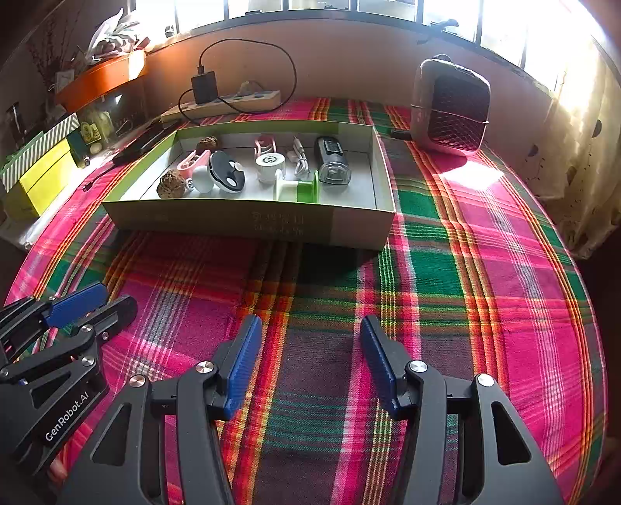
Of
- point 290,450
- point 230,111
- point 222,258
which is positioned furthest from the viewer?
point 230,111

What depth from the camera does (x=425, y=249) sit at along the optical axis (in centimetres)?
16.0

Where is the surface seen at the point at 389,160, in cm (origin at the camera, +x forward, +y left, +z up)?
(24.2, -9.0, 11.3)

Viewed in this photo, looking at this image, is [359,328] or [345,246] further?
[345,246]

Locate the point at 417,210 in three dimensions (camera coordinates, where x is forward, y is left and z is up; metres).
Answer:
(0.188, -0.094, 0.043)

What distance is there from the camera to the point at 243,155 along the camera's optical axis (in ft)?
0.788

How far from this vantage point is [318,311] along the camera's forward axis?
0.132 meters

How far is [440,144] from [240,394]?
1.087ft

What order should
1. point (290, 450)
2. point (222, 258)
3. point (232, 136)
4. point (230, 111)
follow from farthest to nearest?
1. point (230, 111)
2. point (232, 136)
3. point (222, 258)
4. point (290, 450)

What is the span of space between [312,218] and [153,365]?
130mm

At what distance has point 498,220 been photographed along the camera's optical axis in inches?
7.34

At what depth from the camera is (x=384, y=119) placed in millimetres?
345

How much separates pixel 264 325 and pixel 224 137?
227mm

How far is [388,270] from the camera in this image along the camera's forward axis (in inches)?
5.86

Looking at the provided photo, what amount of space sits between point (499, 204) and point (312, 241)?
0.745 feet

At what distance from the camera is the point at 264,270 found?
14.9 cm

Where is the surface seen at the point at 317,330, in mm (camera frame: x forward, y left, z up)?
(125, -5, -38)

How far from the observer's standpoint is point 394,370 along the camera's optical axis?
7.2 cm

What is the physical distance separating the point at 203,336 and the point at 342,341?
77 mm

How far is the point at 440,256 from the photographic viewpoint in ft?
0.511

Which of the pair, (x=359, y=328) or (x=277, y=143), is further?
(x=277, y=143)

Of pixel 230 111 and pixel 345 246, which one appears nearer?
pixel 345 246

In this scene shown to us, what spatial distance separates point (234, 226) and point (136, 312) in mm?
90
